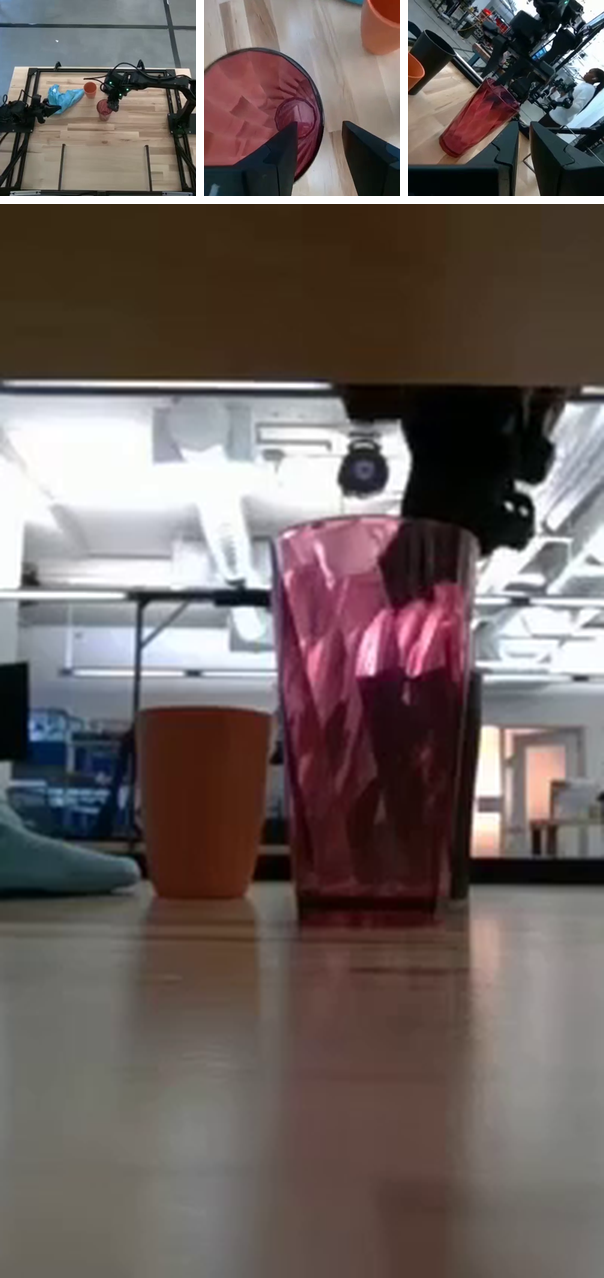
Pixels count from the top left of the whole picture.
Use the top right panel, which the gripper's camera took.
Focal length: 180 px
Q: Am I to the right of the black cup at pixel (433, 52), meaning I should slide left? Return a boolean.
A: true
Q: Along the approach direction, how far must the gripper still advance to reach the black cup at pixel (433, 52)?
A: 0.253 m
